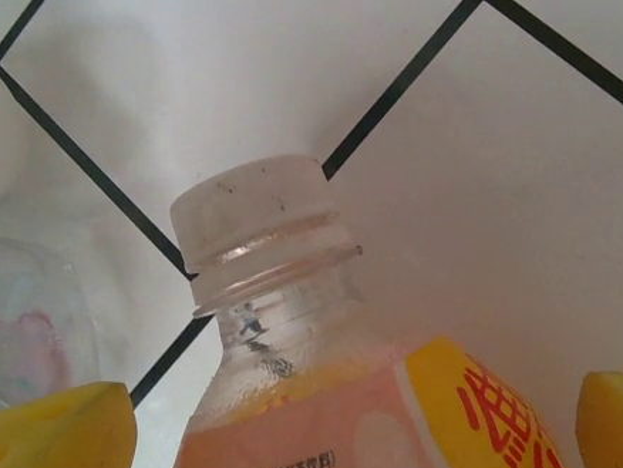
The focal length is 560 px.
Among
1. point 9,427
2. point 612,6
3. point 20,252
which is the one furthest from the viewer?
point 20,252

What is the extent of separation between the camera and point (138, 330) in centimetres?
15.4

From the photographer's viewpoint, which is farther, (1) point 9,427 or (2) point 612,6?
(2) point 612,6

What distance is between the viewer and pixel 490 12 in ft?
0.414

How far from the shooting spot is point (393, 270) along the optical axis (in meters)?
0.134

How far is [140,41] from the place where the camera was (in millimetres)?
153

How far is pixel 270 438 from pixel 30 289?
9.1cm

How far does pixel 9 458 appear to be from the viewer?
7.0 cm

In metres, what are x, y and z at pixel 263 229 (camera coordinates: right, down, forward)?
(-0.008, -0.001, 0.099)

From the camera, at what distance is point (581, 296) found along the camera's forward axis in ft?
0.399

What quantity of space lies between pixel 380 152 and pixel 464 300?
4.0 cm

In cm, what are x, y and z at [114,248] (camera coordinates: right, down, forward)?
(-5.3, 0.4, 15.6)

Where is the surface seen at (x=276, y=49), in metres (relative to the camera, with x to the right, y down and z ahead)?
(-0.009, -0.047, 0.142)

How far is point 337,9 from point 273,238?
70 mm

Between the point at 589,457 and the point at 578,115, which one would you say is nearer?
the point at 589,457

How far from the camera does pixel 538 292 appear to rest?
12.4 centimetres

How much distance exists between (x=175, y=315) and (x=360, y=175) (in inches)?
2.40

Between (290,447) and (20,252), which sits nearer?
(290,447)

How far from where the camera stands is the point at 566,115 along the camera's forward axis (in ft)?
0.399

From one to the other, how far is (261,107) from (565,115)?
73 millimetres

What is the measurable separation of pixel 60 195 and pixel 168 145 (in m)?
0.036

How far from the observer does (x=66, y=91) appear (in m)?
0.160

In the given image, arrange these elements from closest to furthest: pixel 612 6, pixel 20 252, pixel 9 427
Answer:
pixel 9 427 < pixel 612 6 < pixel 20 252
